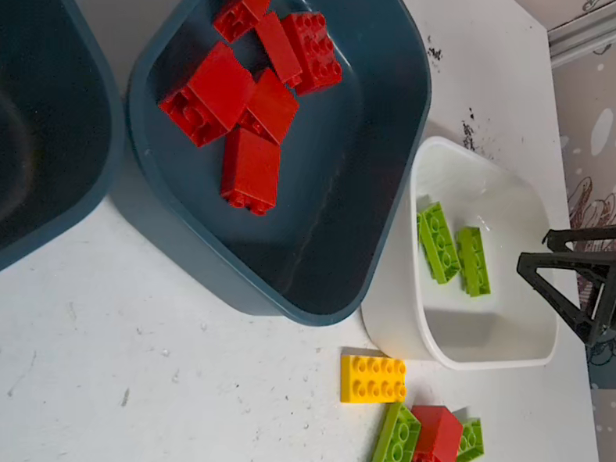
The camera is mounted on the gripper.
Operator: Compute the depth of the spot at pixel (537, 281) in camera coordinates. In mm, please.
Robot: 407
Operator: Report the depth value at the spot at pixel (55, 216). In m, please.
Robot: 0.199
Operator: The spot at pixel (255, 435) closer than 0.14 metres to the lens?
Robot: No
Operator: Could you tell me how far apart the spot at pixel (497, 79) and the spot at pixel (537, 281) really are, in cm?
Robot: 32.5
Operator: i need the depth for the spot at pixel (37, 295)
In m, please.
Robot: 0.250
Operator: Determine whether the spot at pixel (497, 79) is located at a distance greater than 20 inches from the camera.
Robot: Yes
